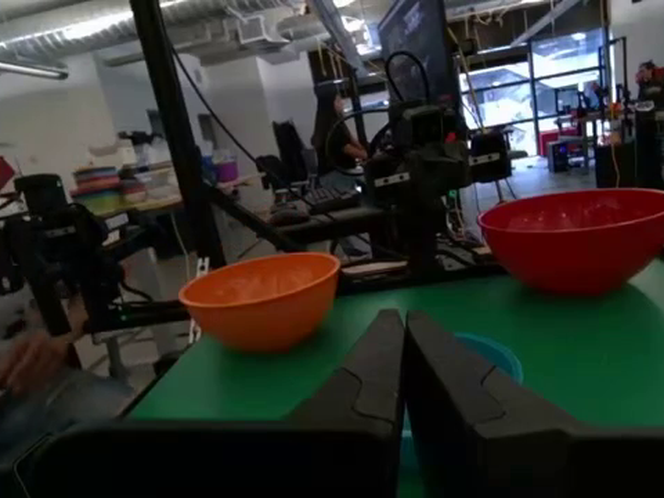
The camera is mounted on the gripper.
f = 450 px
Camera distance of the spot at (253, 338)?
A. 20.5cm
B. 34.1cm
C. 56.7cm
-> C.
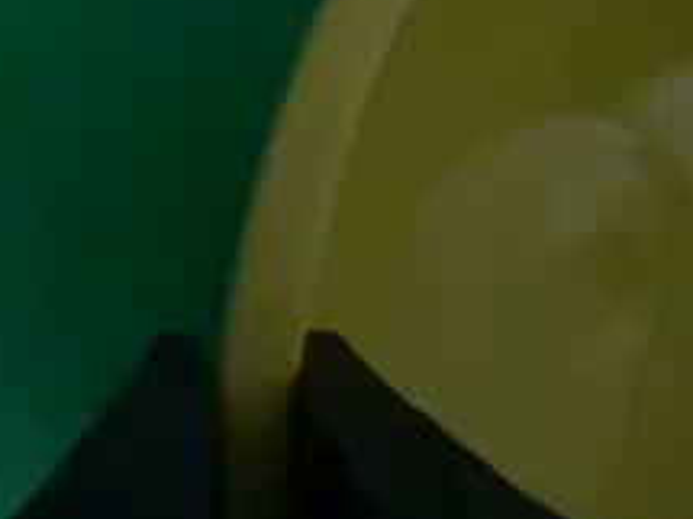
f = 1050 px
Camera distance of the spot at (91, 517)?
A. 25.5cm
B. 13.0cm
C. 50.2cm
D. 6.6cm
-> D.
